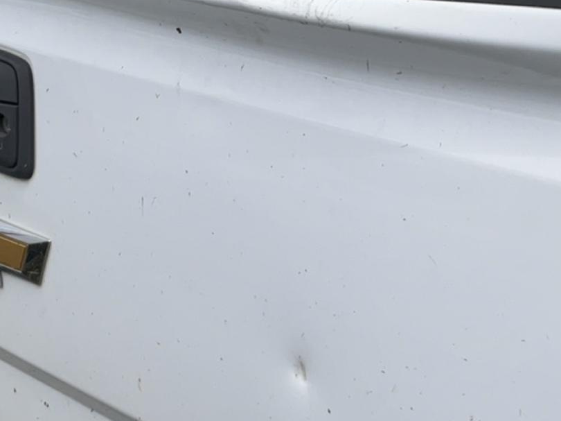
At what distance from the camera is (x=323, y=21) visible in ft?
4.35

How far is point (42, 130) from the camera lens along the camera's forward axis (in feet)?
5.56

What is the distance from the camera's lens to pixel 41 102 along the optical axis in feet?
5.55

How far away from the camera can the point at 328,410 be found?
56.0 inches

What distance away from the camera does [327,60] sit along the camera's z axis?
1365mm

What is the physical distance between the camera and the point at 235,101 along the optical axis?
1.45 m
